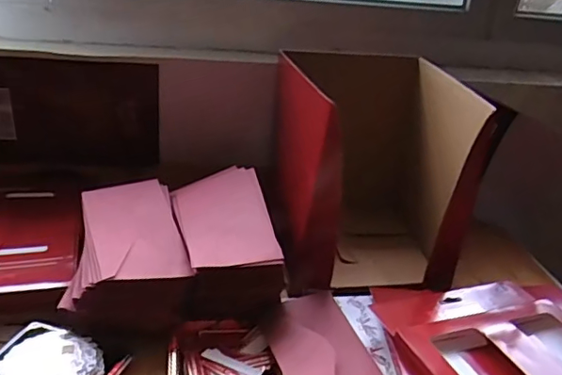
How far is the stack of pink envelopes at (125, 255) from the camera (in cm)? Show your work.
Endpoints: (128, 183), (128, 330)
Actual size ≈ 16.1 cm
Size in the image = 330 - 183 = 147 px
Focal length ≈ 540 px
Depth = focal length * actual size / size in the image = 540 * 16.1 / 147 = 59.1 cm
